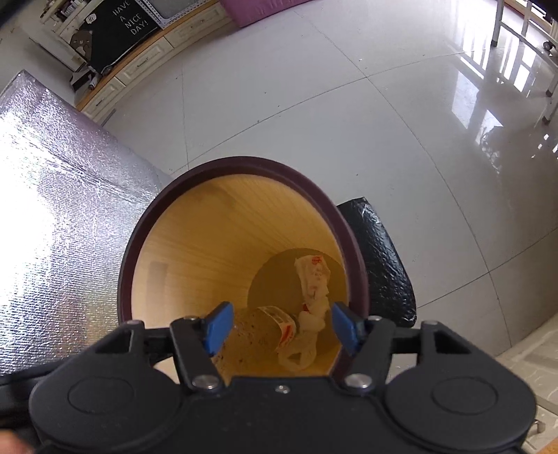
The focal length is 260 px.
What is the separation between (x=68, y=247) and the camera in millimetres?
264

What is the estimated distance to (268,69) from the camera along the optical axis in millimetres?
1022

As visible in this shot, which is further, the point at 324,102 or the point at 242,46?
the point at 242,46

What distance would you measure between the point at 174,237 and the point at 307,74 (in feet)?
3.296

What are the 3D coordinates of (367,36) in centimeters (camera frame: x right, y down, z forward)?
(37.9, -96.3, 89.4)

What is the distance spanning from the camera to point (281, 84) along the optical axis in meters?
0.965

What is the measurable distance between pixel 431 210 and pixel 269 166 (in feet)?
2.078

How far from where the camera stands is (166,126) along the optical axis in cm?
117.1

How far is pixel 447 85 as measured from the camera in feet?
2.339

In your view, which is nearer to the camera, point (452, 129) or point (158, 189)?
point (158, 189)

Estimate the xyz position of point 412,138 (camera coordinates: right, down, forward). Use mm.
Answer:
(406, -334, 721)

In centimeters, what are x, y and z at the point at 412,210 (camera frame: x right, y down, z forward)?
(35.7, -9.3, 67.8)

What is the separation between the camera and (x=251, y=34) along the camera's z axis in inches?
46.37

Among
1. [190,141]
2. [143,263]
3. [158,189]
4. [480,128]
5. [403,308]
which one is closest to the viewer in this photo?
[143,263]

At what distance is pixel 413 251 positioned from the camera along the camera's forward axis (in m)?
0.650

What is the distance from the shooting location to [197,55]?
4.289ft

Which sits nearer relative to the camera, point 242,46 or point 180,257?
point 180,257

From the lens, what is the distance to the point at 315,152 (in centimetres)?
82.8

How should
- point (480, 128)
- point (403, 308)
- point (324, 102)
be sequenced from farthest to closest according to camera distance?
point (324, 102)
point (480, 128)
point (403, 308)

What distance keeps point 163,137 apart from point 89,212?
3.350 ft

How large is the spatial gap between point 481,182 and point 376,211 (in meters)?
0.359

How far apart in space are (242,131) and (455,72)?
3.023 feet

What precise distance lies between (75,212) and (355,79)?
3.288ft
